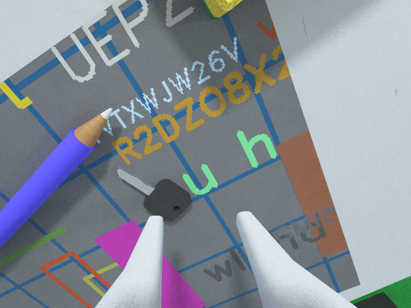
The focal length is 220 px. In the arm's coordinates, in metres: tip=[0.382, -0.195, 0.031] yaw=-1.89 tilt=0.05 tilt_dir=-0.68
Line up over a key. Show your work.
Key: at (160, 196)
Where the gripper would land: (192, 183)
Offset right in the picture ≈ -0.019 m
Offset up in the picture ≈ -0.005 m
Picture right, in the arm's axes = (cos(yaw), sin(yaw)) = (cos(-1.89), sin(-1.89)) = (-0.314, -0.949)
Picture up, in the arm's axes = (-sin(yaw), cos(yaw)) = (0.949, -0.314)
Move = offset right * picture right + offset up * picture up = -0.019 * (-0.314, -0.949) + (-0.005) * (0.949, -0.314) = (0.001, 0.020) m
Target = tip + move = (0.382, -0.195) + (0.001, 0.020) = (0.383, -0.175) m
Length of the move = sqrt(0.001^2 + 0.020^2) = 0.02002 m
Lined up before the move (within 0.02 m)? 0.02002 >= 0.02, so no
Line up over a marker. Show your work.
Marker: at (31, 196)
Where the gripper would land: (192, 183)
Offset right in the picture ≈ -0.083 m
Offset up in the picture ≈ 0.006 m (as if seen from straight overhead; perspective puts the point's pixel below the landing spot)
Picture right, in the arm's axes = (cos(yaw), sin(yaw)) = (cos(-1.89), sin(-1.89)) = (-0.314, -0.949)
Picture up, in the arm's axes = (-sin(yaw), cos(yaw)) = (0.949, -0.314)
Move = offset right * picture right + offset up * picture up = -0.083 * (-0.314, -0.949) + 0.006 * (0.949, -0.314) = (0.032, 0.077) m
Target = tip + move = (0.382, -0.195) + (0.032, 0.077) = (0.414, -0.118) m
Length of the move = sqrt(0.032^2 + 0.077^2) = 0.083 m
Lined up before the move (within 0.02 m)? 0.083 >= 0.02, so no
